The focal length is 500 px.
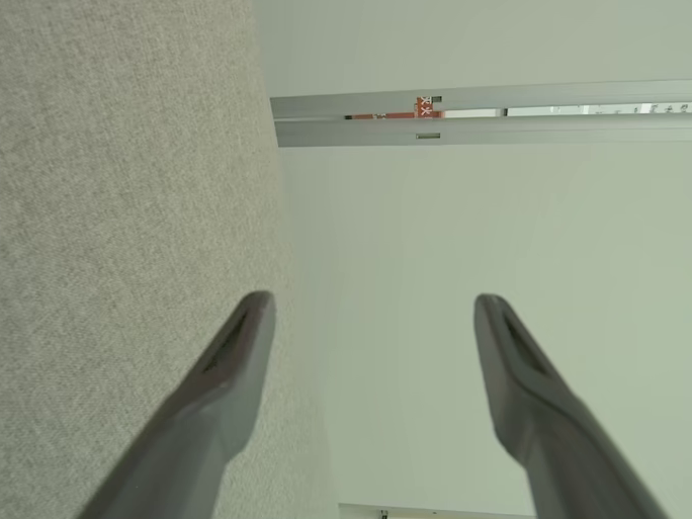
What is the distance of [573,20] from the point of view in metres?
0.61

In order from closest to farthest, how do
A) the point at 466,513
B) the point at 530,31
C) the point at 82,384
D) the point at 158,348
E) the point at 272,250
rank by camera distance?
the point at 82,384 → the point at 158,348 → the point at 272,250 → the point at 530,31 → the point at 466,513

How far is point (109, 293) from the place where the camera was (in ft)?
0.62

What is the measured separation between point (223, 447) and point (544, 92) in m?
0.69

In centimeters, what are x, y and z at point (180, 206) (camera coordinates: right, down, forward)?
(-7.8, -2.5, 23.8)

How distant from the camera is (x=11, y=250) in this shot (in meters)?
0.15

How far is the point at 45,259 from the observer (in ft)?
0.53

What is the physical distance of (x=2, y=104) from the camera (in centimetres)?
14.5

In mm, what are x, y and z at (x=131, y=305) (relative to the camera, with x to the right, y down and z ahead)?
(-87, 19, 201)

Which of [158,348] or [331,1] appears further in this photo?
[331,1]

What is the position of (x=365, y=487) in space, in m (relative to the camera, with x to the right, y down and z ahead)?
(0.048, 0.551, 1.165)

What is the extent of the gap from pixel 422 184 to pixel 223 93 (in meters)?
0.51

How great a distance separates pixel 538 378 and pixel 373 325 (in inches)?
32.63

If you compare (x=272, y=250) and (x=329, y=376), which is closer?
(x=272, y=250)

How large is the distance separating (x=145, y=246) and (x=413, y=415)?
2.921ft

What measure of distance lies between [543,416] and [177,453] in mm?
55

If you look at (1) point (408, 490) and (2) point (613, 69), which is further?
(1) point (408, 490)

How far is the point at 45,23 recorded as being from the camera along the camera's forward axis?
0.524 feet

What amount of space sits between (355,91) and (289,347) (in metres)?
0.43

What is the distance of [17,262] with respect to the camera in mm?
151

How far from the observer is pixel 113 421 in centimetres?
19.1

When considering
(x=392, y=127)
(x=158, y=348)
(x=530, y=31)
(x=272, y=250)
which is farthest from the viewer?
(x=392, y=127)

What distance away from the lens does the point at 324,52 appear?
2.244 feet
